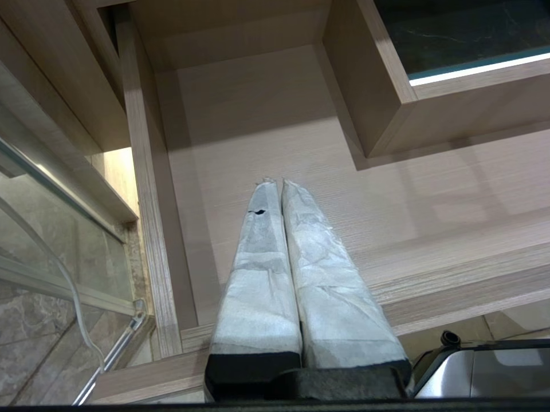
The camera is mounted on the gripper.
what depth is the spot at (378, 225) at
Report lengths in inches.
18.4
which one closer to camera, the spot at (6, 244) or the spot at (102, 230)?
spot at (6, 244)
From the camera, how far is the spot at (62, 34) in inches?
13.1
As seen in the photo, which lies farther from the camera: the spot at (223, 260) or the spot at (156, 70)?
spot at (156, 70)
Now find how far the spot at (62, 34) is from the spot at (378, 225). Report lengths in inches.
15.6
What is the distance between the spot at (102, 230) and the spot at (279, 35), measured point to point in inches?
14.9
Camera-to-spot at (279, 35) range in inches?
20.1
